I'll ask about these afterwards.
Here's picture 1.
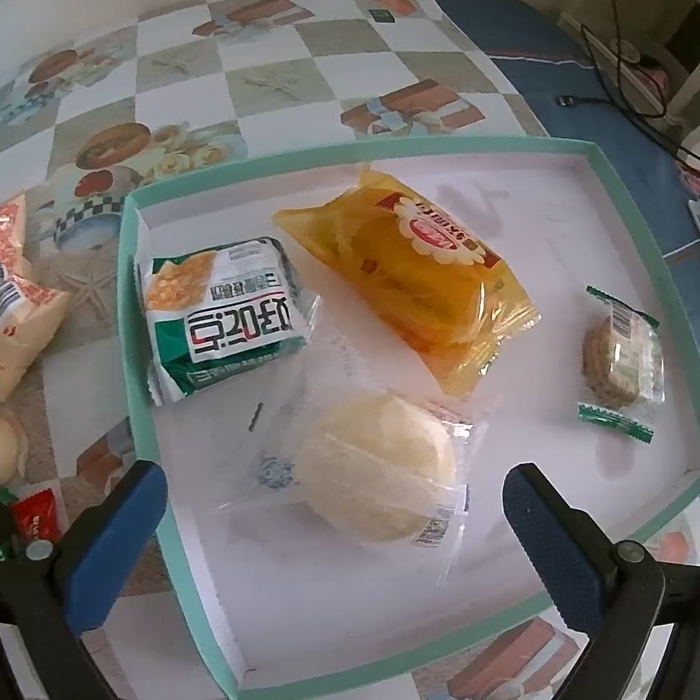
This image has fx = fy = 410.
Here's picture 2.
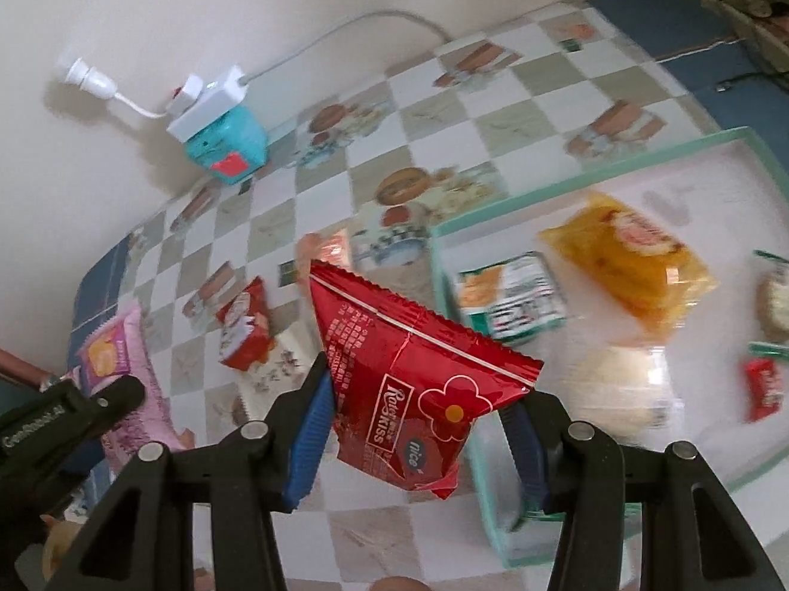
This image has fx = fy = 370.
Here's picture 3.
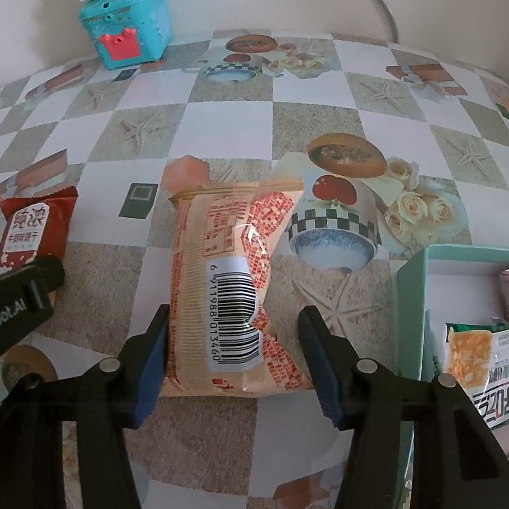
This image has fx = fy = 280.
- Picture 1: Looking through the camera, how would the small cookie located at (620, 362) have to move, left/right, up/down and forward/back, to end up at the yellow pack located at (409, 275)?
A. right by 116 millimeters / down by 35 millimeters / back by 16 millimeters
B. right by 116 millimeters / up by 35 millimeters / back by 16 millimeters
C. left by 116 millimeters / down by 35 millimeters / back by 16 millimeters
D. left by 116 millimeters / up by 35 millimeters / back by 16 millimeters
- D
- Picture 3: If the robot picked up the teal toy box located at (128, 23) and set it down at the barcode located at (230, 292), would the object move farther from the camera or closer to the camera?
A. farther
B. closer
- B
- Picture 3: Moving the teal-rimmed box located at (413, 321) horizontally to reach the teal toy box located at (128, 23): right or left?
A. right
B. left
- B
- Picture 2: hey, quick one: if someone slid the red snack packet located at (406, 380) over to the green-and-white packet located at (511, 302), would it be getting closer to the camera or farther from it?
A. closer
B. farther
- B
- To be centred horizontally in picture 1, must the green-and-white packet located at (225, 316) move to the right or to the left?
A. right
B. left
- A
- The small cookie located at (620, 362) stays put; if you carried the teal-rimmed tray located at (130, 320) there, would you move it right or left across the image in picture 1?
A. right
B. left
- A
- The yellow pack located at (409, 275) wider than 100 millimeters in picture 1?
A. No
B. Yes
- A
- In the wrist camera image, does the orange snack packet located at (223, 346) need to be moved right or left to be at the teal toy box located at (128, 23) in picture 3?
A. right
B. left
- B
